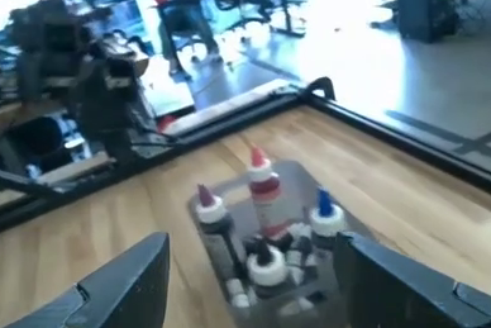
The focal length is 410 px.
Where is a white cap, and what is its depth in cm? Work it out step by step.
Location: (270, 274)
Edges: (251, 276), (283, 261)
Size in pixels = √((283 − 251)² + (276 − 261)²) = 35 px
True size ≈ 2.8 cm
Depth = focal length × true size / size in pixels = 410 × 2.8 / 35 = 32.8 cm
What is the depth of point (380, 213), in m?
0.486
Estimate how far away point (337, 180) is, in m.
0.567
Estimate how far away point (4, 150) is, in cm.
175.5
